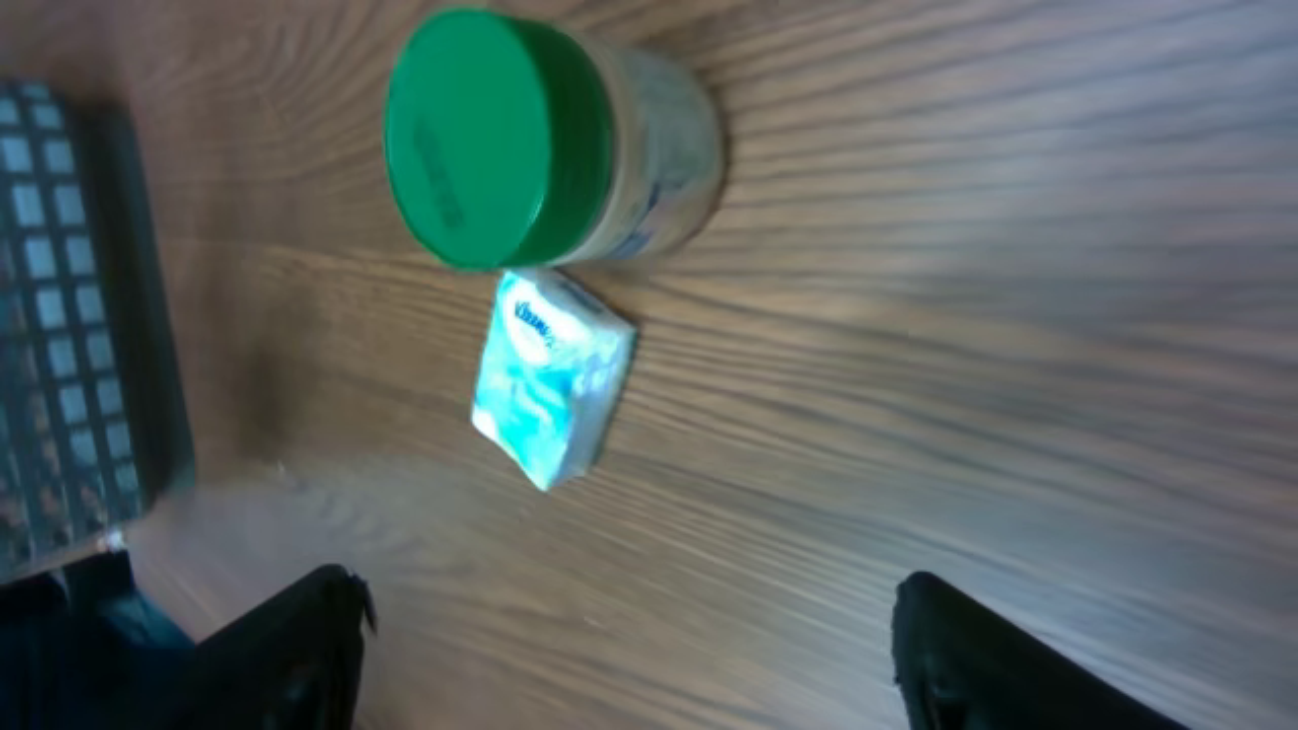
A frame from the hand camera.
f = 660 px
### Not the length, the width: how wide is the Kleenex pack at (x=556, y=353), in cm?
Around 5.8 cm, I'd say.

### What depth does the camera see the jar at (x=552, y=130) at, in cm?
I'd say 15.4 cm.

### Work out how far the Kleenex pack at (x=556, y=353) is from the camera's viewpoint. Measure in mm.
Approximately 246 mm.

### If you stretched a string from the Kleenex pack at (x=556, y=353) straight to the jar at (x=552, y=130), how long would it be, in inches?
approx 4.2 in

